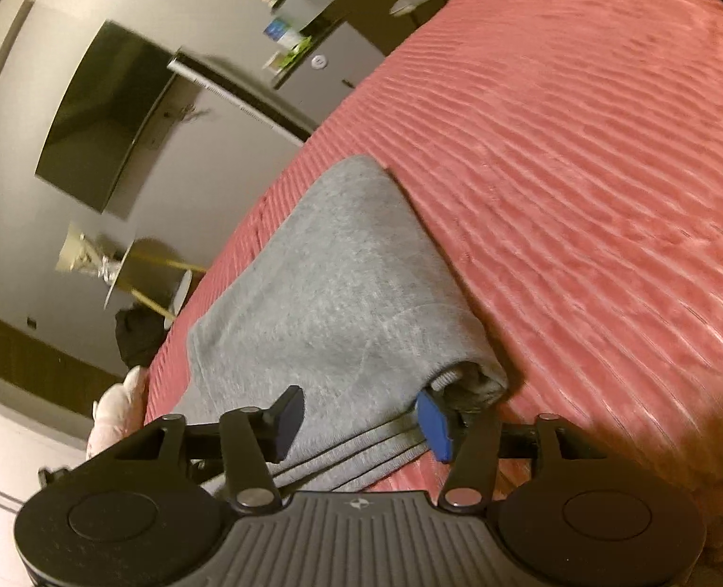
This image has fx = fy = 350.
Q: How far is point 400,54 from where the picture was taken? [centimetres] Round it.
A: around 47 cm
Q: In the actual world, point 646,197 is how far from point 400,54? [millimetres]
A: around 479 mm
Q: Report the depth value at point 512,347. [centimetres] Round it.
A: around 18 cm
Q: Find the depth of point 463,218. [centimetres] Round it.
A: around 24 cm
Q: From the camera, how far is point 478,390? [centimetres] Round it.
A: around 14 cm
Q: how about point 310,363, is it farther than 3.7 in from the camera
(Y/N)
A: Y
